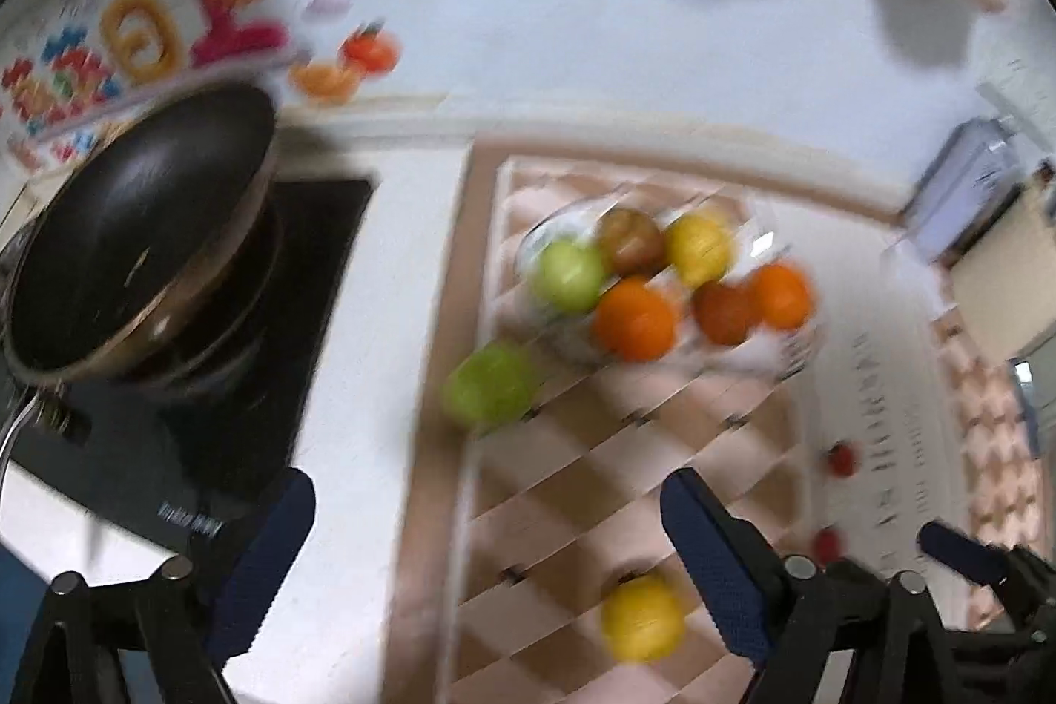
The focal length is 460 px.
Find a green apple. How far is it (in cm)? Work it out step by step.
Location: (570, 268)
Endpoints: (559, 309), (581, 241)
Apparent size = sqrt((581 - 559)**2 + (309 - 241)**2) = 71 px
Actual size ~ 5.4 cm
Depth = focal length * actual size / apparent size = 460 * 5.4 / 71 = 35.0 cm
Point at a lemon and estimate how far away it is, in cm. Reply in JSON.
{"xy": [640, 613], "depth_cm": 22.2}
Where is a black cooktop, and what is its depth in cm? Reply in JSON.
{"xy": [167, 472], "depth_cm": 31.0}
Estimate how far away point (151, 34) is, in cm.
32.5
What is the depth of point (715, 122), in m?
0.413
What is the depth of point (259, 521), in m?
0.082
